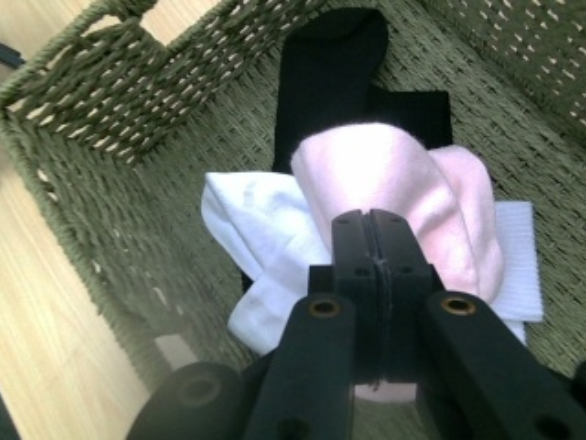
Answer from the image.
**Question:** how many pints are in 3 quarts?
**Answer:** 6 pints

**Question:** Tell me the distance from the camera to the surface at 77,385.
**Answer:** Along the camera's viewing axis, the surface at 77,385 is 12.2 inches out.

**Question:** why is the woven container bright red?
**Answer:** it's not red, it's green

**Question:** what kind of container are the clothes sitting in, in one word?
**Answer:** basket

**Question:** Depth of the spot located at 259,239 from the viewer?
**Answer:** The depth of the spot located at 259,239 is 9.9 inches.

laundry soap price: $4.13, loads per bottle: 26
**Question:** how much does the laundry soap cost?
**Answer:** $4.13

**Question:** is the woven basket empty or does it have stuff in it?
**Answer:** it has a few socks in it.

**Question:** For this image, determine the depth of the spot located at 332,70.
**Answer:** Looking through the camera, the spot located at 332,70 is about 10.6 inches away.

